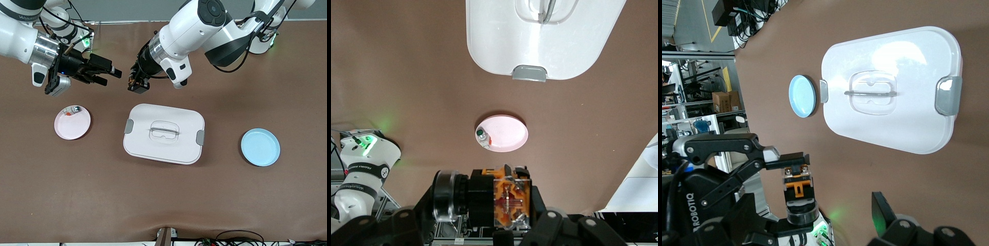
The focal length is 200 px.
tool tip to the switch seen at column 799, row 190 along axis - 1.1 inches
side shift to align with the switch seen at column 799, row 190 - 0.6 inches left
